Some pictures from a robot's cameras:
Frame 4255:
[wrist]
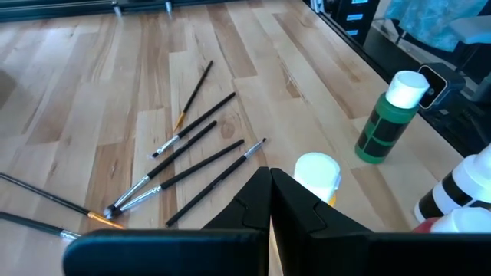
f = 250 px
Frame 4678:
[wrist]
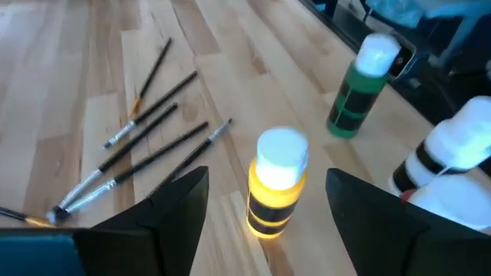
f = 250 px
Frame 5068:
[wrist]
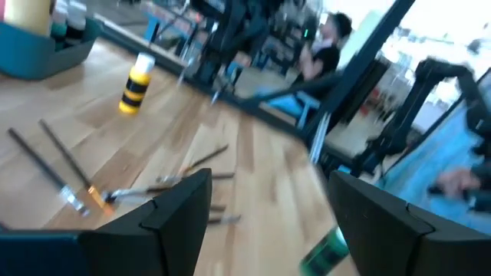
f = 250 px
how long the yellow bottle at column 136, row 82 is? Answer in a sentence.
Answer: The longest measurement of the yellow bottle at column 136, row 82 is around 10.7 cm.
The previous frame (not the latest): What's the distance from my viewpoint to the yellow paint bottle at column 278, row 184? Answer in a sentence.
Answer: Relative to the camera, the yellow paint bottle at column 278, row 184 sits at a depth of 13.1 cm.
